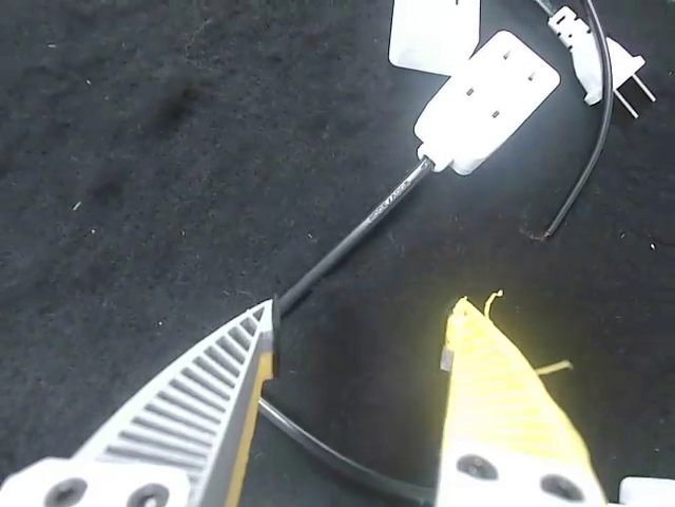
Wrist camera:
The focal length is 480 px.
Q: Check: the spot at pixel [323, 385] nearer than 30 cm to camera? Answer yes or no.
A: Yes
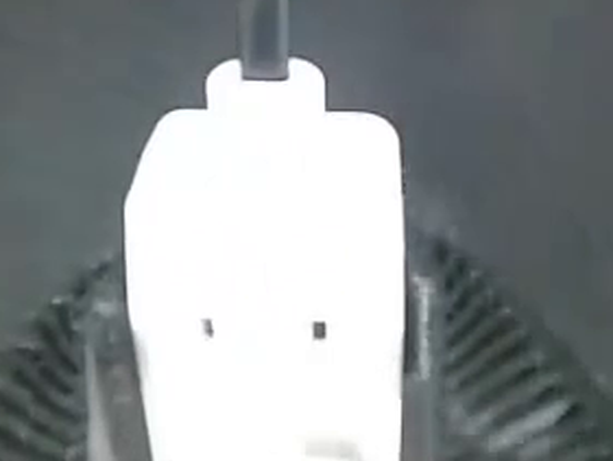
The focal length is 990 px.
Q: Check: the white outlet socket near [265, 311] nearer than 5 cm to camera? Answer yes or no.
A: No
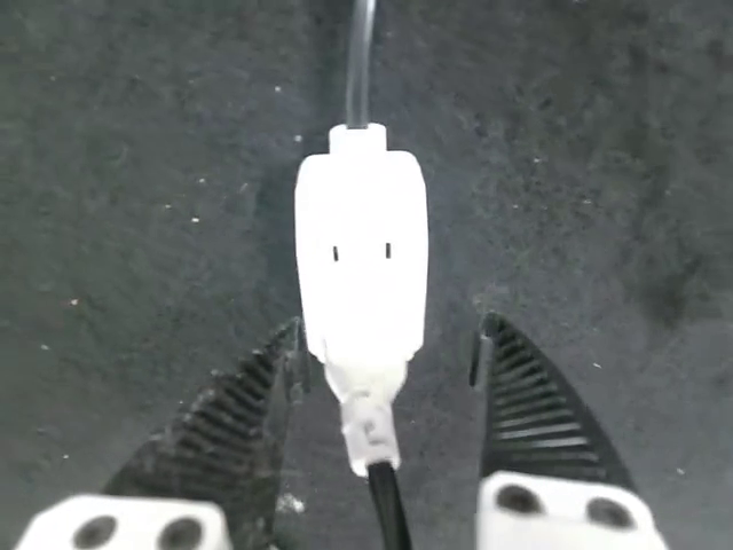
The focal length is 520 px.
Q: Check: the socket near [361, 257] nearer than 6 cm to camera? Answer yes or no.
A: No
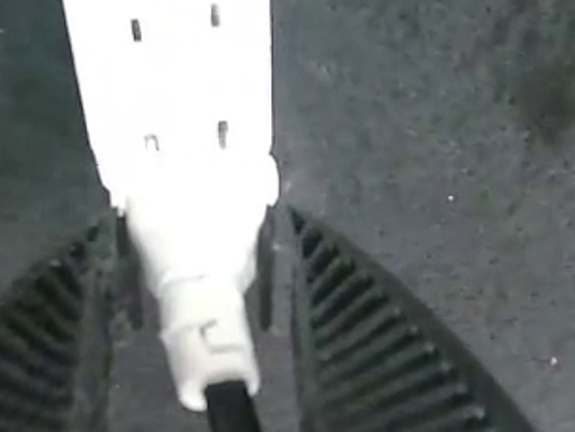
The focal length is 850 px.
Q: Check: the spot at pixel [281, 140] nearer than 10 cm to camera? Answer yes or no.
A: No
